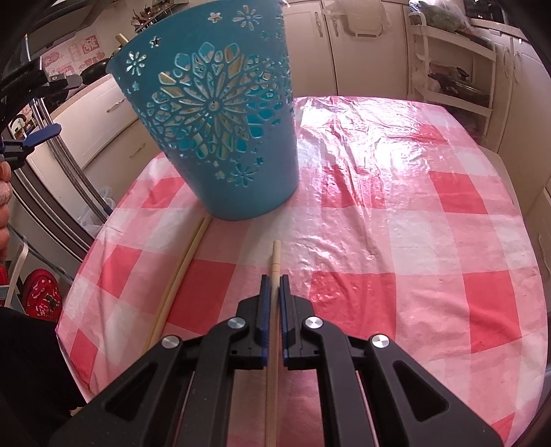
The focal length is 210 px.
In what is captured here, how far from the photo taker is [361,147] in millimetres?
207

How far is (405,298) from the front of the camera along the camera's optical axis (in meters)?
0.11

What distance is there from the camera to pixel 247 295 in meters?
0.13

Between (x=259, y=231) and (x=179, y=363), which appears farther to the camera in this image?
(x=259, y=231)

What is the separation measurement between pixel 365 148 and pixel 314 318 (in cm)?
19.4

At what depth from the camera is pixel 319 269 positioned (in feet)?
0.44

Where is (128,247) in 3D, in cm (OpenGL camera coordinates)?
(-16.2, -1.8, -19.2)

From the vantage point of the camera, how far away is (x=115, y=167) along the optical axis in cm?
90.4

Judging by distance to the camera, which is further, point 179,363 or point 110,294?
point 110,294

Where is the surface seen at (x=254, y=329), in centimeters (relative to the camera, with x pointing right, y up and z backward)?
(-0.9, -4.0, -7.9)

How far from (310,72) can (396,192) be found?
1.00 meters

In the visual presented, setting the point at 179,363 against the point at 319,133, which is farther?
the point at 319,133

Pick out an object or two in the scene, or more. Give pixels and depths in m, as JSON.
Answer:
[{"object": "teal cut-out utensil holder", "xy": [220, 131], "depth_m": 0.112}, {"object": "red-and-white checked table", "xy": [395, 240], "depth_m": 0.132}]

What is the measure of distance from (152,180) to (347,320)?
0.30m

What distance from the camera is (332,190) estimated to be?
176mm

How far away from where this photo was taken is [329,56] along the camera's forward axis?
0.72m

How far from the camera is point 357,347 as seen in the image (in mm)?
71

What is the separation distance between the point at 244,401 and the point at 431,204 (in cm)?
19.6
